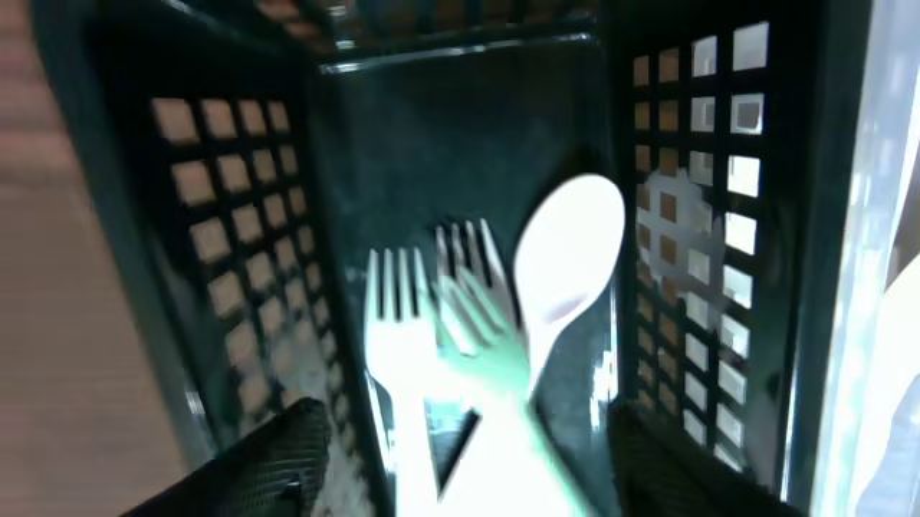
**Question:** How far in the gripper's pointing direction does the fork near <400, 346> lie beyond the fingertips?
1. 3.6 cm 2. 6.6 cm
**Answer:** 2.

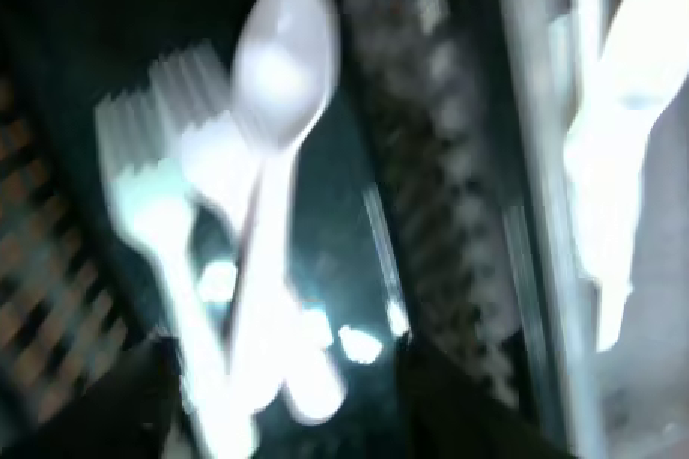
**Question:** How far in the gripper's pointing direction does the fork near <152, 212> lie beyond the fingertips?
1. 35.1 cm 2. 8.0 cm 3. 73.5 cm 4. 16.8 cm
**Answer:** 2.

